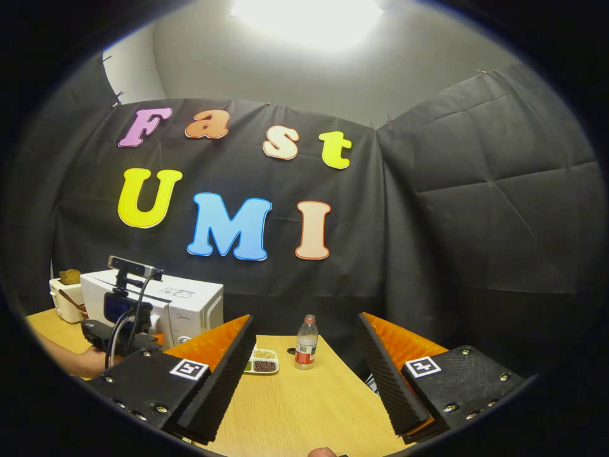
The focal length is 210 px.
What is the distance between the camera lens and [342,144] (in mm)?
1034

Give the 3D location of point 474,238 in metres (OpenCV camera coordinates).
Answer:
(0.492, 0.030, 0.436)

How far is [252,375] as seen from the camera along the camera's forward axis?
0.409 m

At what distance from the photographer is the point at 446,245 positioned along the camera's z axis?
1.758ft

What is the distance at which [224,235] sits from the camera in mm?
792

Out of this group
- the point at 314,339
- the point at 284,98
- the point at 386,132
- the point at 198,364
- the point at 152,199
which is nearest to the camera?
the point at 198,364

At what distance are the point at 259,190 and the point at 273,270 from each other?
0.401m

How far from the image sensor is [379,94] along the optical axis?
124.2 centimetres

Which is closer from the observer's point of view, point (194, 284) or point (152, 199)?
point (194, 284)

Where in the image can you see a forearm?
(75, 362)

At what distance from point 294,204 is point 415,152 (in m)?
0.587

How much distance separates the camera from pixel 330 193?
96.1 cm

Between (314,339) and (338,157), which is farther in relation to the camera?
(338,157)

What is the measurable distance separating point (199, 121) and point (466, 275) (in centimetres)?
136.8

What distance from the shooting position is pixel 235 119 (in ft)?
2.949

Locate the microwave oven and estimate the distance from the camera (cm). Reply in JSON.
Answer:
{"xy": [183, 304], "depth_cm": 37.1}

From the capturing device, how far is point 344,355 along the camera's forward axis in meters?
0.827

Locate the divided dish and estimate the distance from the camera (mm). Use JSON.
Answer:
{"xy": [262, 362], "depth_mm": 479}

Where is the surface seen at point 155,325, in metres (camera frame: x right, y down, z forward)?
(-0.318, 0.232, 0.300)

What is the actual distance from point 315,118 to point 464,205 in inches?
38.21
